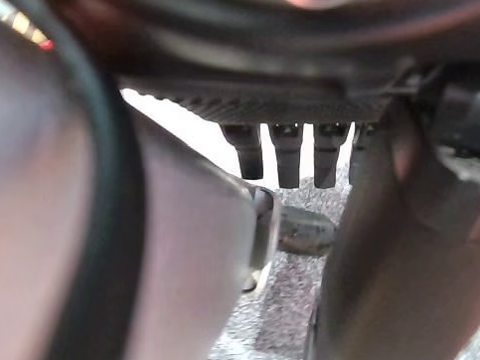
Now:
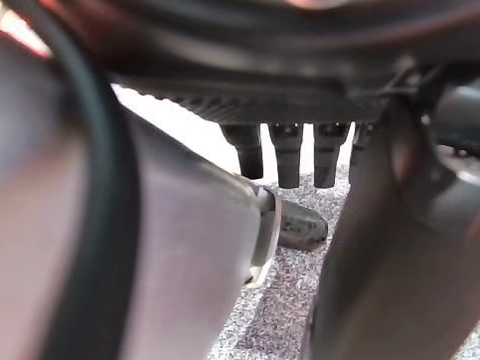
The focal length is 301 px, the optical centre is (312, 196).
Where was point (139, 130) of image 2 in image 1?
on the gripper
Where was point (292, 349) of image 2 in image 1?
hidden
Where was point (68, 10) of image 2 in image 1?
on the gripper
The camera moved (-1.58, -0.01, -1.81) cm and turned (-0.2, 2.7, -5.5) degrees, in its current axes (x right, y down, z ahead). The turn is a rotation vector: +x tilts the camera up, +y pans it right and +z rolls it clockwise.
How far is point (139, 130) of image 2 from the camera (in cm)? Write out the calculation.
Same point in image 1: it moves with the camera, so can't triangulate
Depth by eye ≈ 8.1 cm
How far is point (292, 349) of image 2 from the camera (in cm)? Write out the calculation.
Same point in image 1: hidden, so can't triangulate
Depth by eye ≈ 47.4 cm
